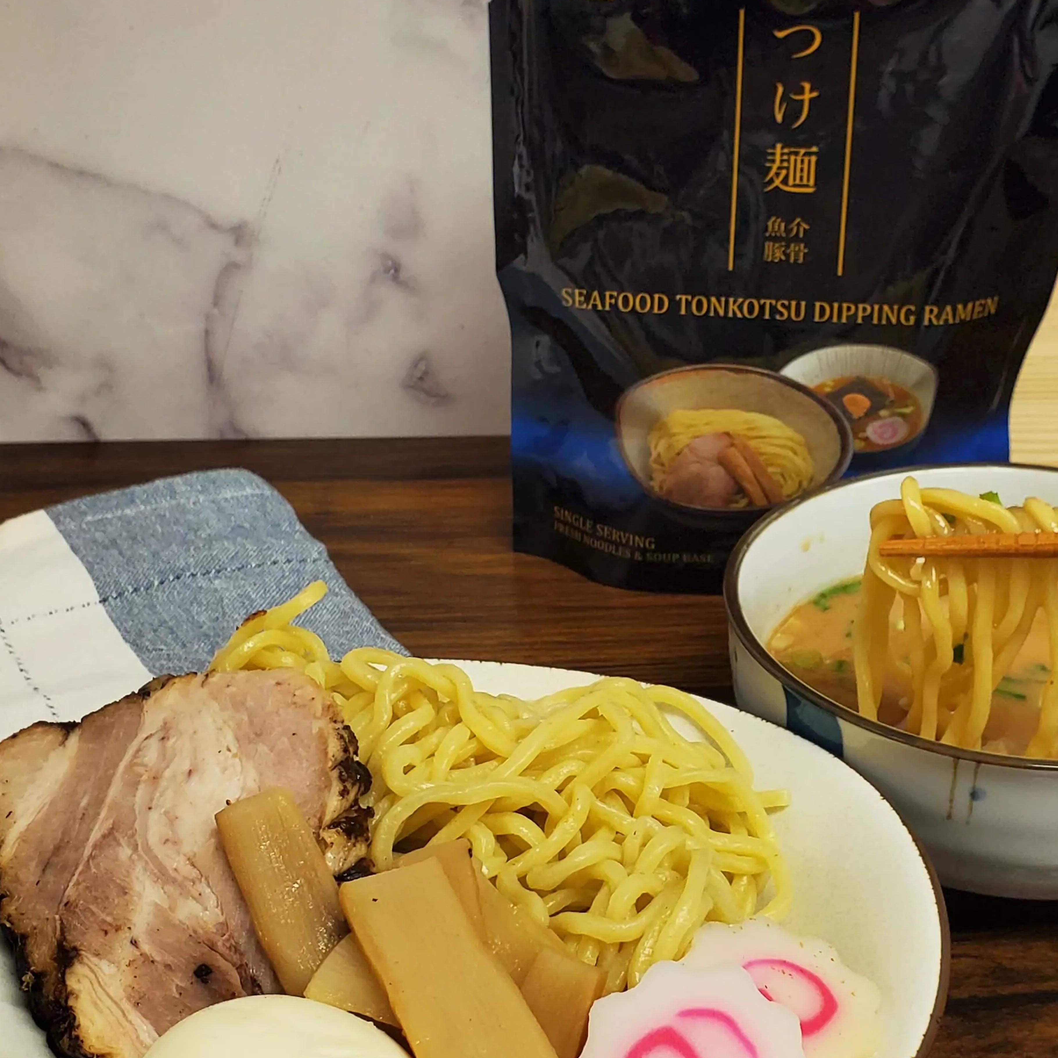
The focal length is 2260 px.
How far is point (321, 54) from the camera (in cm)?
64.2
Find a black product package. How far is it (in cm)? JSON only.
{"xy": [776, 190], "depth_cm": 55.8}
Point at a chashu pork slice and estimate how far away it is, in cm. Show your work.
Location: (150, 852)
Edges: (37, 1017), (280, 671)
Size in the image = √((280 - 37)² + (1017 - 671)²) = 423 px
True size ≈ 8.2 cm
Depth = focal length × true size / size in the image = 2260 × 8.2 / 423 = 43.8 cm
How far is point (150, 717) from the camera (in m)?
0.456
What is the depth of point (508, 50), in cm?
54.6
